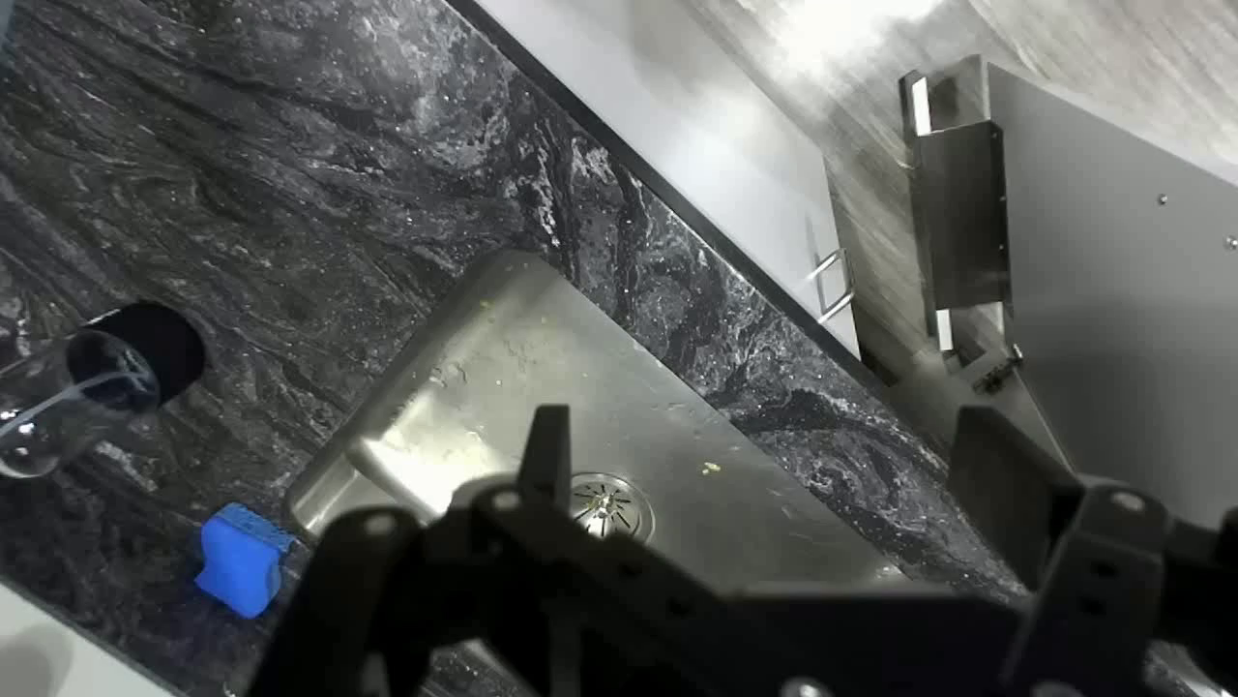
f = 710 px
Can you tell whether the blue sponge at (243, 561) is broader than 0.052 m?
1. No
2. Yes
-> 2
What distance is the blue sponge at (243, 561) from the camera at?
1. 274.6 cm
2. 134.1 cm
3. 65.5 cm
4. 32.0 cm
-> 3
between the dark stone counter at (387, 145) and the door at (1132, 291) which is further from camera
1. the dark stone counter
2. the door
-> 2
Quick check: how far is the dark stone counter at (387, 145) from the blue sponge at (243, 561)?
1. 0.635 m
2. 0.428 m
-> 2
